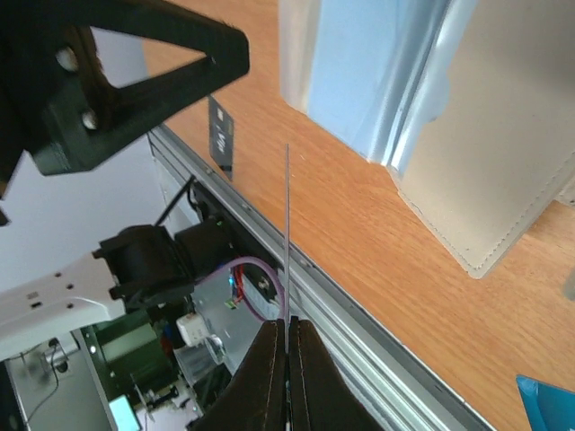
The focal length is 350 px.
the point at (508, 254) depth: 158 mm
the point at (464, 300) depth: 188 mm
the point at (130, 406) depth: 2846 mm
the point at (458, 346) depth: 205 mm
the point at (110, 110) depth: 139 mm
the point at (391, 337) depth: 267 mm
